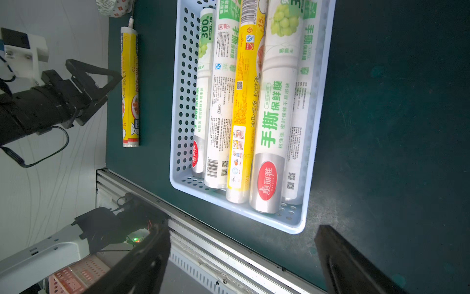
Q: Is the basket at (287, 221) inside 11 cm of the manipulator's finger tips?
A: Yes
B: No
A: B
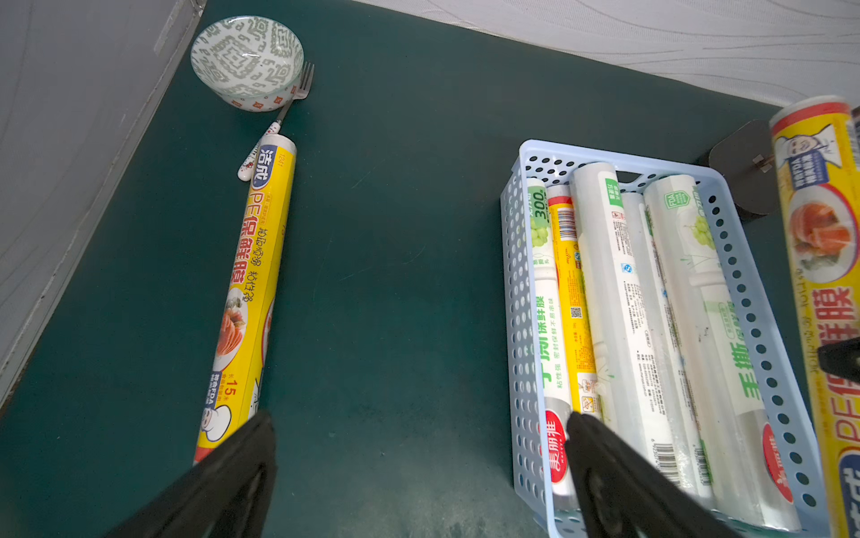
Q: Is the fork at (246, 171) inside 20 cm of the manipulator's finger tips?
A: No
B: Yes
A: A
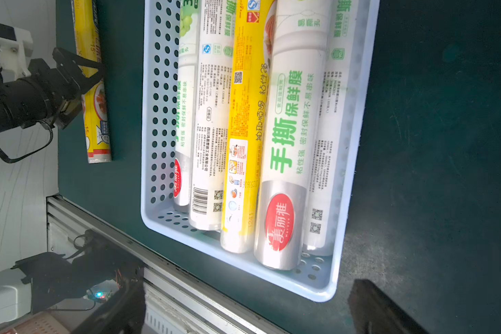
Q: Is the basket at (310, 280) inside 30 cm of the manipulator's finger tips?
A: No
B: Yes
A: B
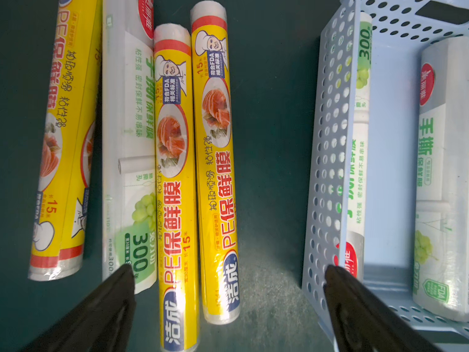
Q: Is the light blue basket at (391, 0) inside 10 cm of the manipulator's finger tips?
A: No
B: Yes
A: A
